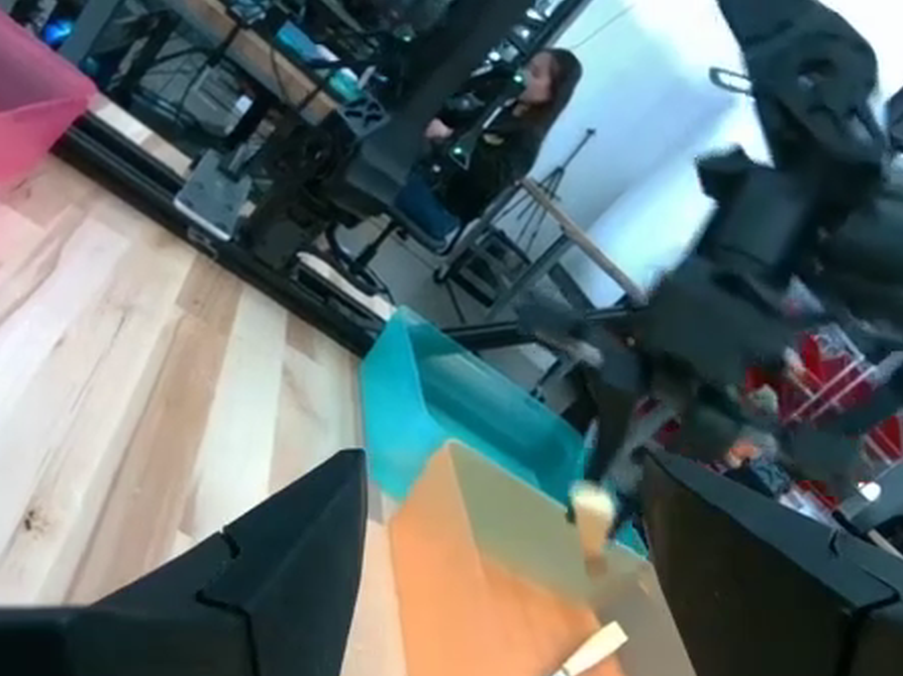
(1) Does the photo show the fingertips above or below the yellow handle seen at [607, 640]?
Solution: above
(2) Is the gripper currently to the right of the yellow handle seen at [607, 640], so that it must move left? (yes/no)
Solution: no
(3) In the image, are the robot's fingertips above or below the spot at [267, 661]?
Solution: above
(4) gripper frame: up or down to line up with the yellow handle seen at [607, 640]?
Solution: down
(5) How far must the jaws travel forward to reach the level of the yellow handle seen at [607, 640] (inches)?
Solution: 11.7 in
